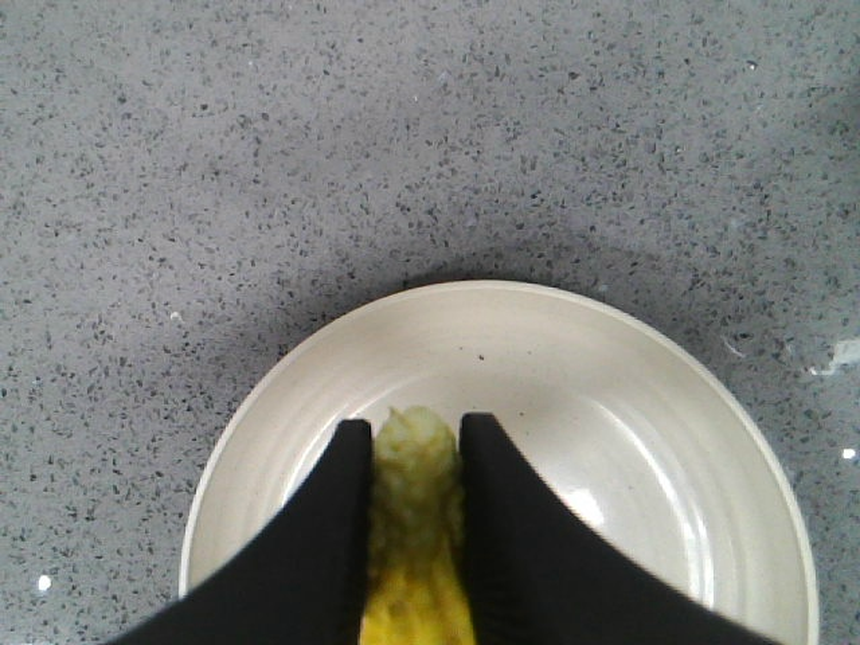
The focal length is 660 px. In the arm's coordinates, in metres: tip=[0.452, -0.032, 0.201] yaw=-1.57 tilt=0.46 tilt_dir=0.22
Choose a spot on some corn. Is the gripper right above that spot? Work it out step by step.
Corn: at (417, 605)
Where the gripper would land: (415, 462)
Error right in the image ≈ 0.002 m
Error up in the image ≈ -0.018 m
Image right, in the arm's axes = (cos(yaw), sin(yaw)) = (cos(-1.57), sin(-1.57)) = (0.001, -1.000)
Image up, in the arm's axes = (-sin(yaw), cos(yaw)) = (1.000, 0.001)
Move = error right * image right + error up * image up = 0.002 * (0.001, -1.000) + (-0.018) * (1.000, 0.001) = (-0.018, -0.002) m
Target = tip + move = (0.452, -0.032) + (-0.018, -0.002) = (0.434, -0.034) m
Length of the move = sqrt((-0.018)^2 + (-0.002)^2) = 0.018 m
Lined up (within 0.02 m)? 0.018 < 0.02, so yes
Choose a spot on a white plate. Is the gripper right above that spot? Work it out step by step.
White plate: at (640, 440)
Where the gripper would land: (415, 462)
Error right in the image ≈ 0.068 m
Error up in the image ≈ -0.011 m (measured in the arm's xy plane; from this camera angle, the point appears above the landing spot)
Image right, in the arm's axes = (cos(yaw), sin(yaw)) = (cos(-1.57), sin(-1.57)) = (0.001, -1.000)
Image up, in the arm's axes = (-sin(yaw), cos(yaw)) = (1.000, 0.001)
Move = error right * image right + error up * image up = 0.068 * (0.001, -1.000) + (-0.011) * (1.000, 0.001) = (-0.011, -0.068) m
Target = tip + move = (0.452, -0.032) + (-0.011, -0.068) = (0.441, -0.100) m
Length of the move = sqrt((-0.011)^2 + (-0.068)^2) = 0.069 m
Lined up (within 0.02 m)? 0.069 >= 0.02, so no
